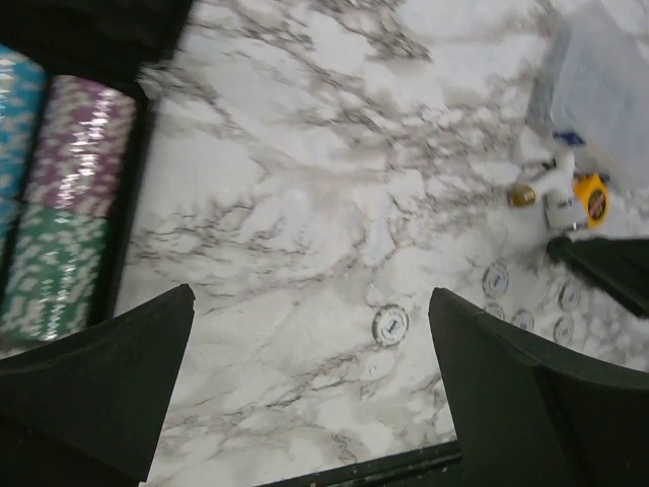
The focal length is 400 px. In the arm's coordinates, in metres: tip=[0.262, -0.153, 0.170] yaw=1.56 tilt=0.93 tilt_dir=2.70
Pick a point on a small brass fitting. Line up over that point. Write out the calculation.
Small brass fitting: pixel (521, 197)
Spot straight below the gripper: (212, 263)
Offset right in the picture ≈ 0.312 m
Offset up in the picture ≈ 0.055 m
Picture right, in the arm's axes = (cos(yaw), sin(yaw)) = (cos(1.56), sin(1.56)) = (0.011, 1.000)
Picture up, in the arm's axes = (-sin(yaw), cos(yaw)) = (-1.000, 0.011)
Move = offset right × picture right + offset up × picture up = 0.312 × (0.011, 1.000) + 0.055 × (-1.000, 0.011) = (-0.052, 0.313) m
Target = tip + move = (0.262, -0.153) + (-0.052, 0.313) = (0.210, 0.160) m
Distance to move = √((-0.052)² + 0.313²) = 0.317 m
Lined up before the move (within 0.02 m)? 0.317 ≥ 0.02, so no
